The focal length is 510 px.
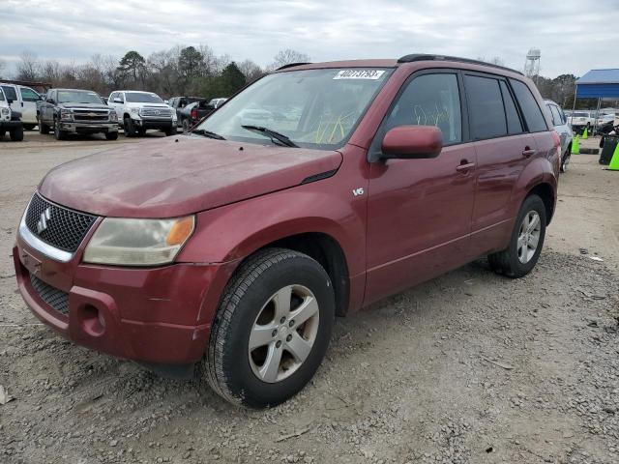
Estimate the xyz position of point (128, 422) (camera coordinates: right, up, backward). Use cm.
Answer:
(-91, -96, -256)

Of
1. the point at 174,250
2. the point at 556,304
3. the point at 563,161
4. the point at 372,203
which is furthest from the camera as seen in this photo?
the point at 563,161

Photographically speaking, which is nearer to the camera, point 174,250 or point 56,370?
point 174,250

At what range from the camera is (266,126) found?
3.40 meters

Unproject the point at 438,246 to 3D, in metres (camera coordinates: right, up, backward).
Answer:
(0.90, -0.10, -3.54)

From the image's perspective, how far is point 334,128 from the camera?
3.12m

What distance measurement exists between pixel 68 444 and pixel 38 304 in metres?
0.72

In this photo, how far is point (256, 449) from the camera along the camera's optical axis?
241 centimetres

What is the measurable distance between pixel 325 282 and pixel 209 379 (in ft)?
2.52

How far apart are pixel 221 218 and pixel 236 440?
1082 mm

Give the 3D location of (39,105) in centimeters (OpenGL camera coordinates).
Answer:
(-1078, 503, -2030)

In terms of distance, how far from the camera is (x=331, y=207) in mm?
2723

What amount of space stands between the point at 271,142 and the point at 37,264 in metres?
1.47

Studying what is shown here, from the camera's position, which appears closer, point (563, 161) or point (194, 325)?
point (194, 325)

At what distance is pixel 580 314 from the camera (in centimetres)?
403

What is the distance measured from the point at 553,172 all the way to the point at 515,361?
233 centimetres

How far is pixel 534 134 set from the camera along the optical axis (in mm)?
4578

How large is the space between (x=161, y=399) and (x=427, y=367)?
1.59 meters

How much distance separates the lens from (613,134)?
16.3 meters

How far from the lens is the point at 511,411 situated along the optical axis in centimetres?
274

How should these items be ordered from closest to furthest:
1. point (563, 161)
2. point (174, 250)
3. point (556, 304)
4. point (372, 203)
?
point (174, 250)
point (372, 203)
point (556, 304)
point (563, 161)

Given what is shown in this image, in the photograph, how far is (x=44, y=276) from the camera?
2.49m

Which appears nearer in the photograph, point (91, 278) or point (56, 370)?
point (91, 278)
